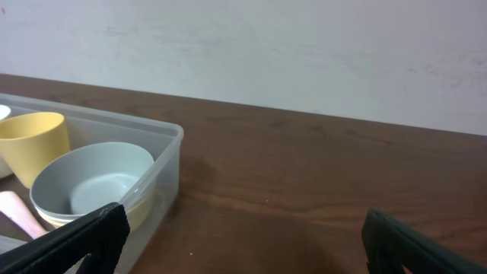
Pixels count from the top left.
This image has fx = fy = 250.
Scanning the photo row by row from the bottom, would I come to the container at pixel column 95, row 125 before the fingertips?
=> no
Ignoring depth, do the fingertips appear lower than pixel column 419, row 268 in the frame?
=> no
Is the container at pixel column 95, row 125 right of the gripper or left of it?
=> left
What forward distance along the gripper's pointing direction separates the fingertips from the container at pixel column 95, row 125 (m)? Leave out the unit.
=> 0.225
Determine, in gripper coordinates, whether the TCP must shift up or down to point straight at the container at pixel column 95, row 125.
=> down
